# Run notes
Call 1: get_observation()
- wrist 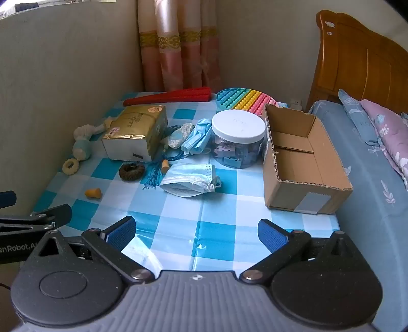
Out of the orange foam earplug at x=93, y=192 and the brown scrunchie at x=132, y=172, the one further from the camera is the brown scrunchie.
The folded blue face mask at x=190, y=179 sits 0.286 meters from the camera.
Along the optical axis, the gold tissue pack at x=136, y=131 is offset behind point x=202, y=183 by 0.049 meters.
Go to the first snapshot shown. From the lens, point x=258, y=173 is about 0.337 meters away.
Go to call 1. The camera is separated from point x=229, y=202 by 0.293 meters.
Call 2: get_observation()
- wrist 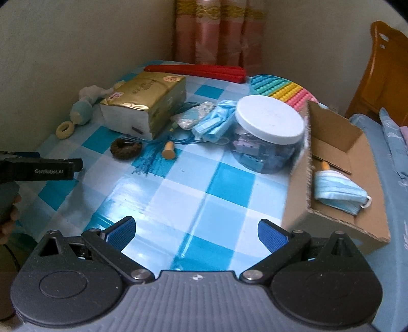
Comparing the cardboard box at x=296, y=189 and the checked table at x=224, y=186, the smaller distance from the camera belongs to the cardboard box.
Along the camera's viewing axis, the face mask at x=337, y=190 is 0.203 meters out.
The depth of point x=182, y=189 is 0.236 meters.
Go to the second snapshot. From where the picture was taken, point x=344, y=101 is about 0.889 meters away.
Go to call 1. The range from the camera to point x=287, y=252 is 0.069 meters.
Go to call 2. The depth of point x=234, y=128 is 0.281 meters.
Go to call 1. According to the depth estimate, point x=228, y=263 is 0.224 meters from the camera.
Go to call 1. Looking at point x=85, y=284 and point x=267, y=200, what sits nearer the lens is point x=85, y=284.
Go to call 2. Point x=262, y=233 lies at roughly 0.124 meters from the camera.
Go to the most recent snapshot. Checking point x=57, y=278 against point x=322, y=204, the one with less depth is point x=57, y=278.
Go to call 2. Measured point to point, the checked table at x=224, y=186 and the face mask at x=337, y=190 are 0.156 meters apart.
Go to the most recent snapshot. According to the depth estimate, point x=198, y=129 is 0.262 meters from the camera.
